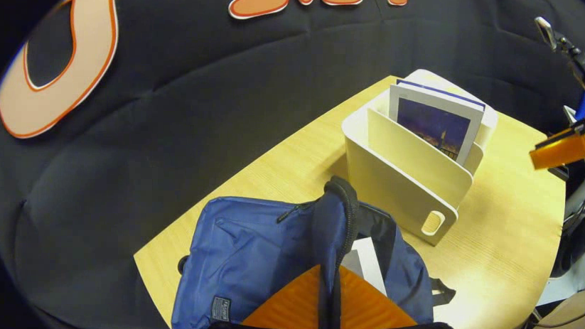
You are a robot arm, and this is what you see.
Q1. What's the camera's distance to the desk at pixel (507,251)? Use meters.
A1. 0.259m

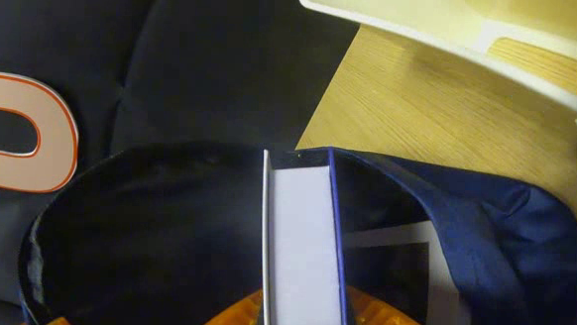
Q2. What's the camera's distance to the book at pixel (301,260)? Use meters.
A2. 0.120m

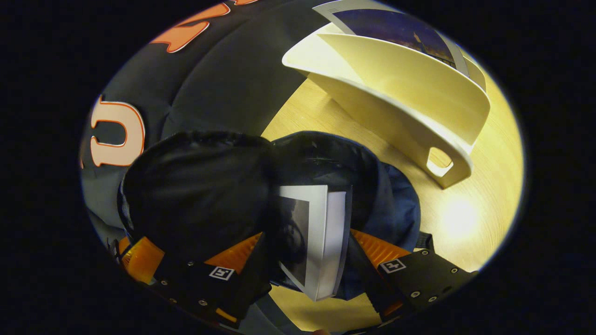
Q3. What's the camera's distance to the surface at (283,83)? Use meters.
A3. 0.365m

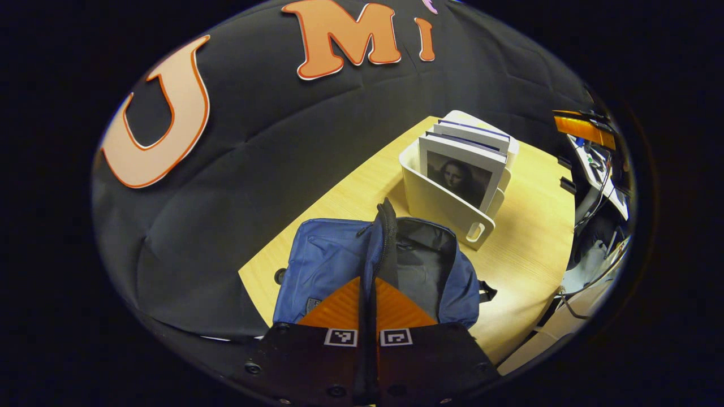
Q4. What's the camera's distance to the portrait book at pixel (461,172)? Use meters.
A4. 0.282m

